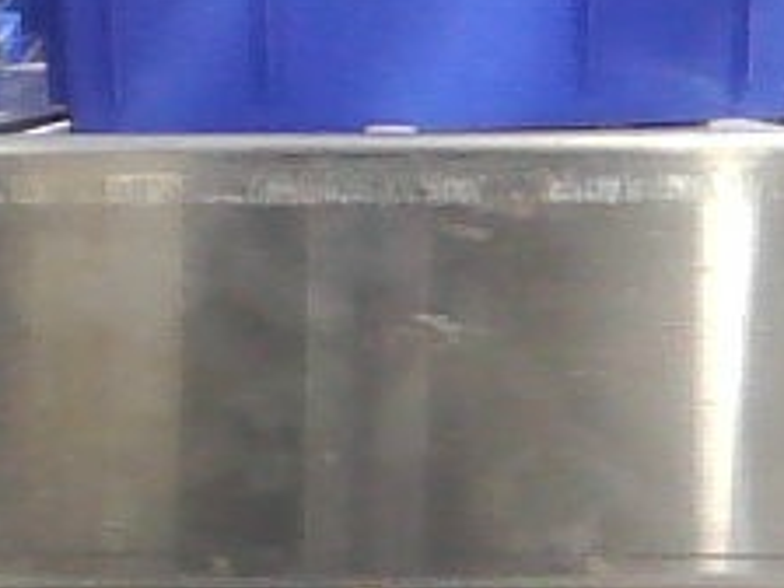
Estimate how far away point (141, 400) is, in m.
0.263
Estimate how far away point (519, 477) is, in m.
0.263
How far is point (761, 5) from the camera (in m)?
0.733
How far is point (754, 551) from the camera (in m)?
0.263
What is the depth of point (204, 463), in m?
0.265
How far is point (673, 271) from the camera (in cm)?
25.4
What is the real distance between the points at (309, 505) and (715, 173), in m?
0.078
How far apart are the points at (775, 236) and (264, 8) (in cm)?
52.7
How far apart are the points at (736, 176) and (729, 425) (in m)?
0.037
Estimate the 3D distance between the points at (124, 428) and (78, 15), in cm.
53.2
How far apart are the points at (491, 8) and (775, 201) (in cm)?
51.6
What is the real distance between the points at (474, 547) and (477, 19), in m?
0.523
